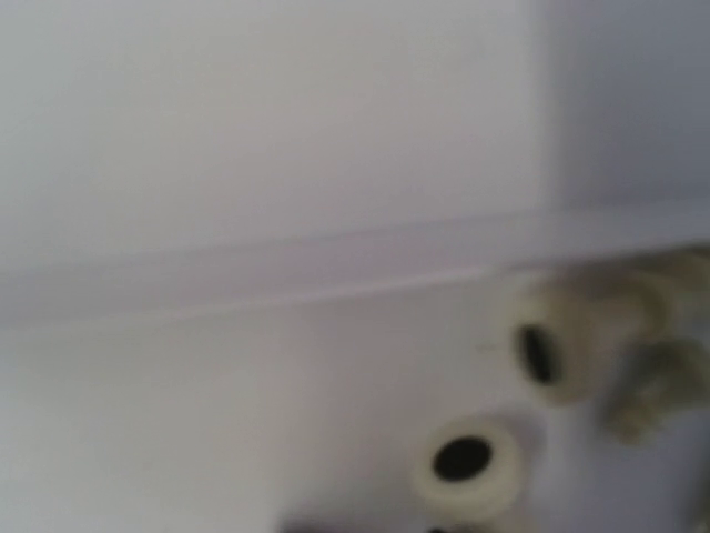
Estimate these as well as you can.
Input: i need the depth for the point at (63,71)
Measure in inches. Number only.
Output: 3
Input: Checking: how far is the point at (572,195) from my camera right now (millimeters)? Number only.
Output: 92
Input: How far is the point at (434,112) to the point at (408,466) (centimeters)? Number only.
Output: 6
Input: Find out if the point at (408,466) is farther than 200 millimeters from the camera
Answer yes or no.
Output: No.
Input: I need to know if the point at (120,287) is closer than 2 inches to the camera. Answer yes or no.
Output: No.
